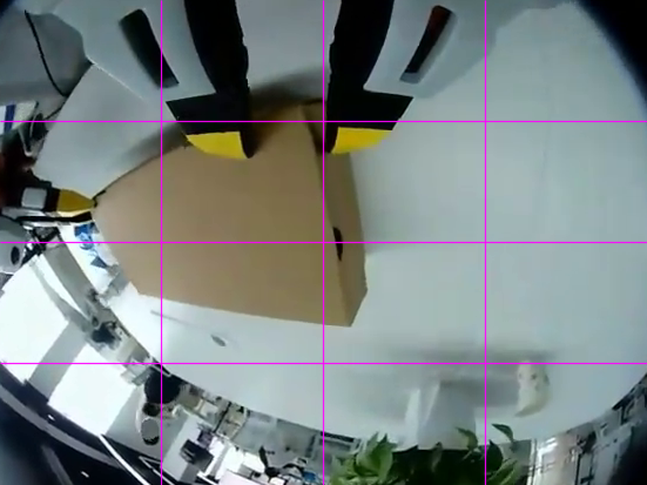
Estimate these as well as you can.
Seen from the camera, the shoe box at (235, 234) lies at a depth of 151mm.
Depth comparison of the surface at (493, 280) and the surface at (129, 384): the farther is the surface at (129, 384).
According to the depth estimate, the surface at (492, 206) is 185mm from the camera.
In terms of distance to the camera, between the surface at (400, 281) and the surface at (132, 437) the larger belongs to the surface at (132, 437).
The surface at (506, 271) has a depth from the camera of 213mm.
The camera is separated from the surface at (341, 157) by 155mm.
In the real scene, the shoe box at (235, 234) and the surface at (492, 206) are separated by 213mm, point to point.
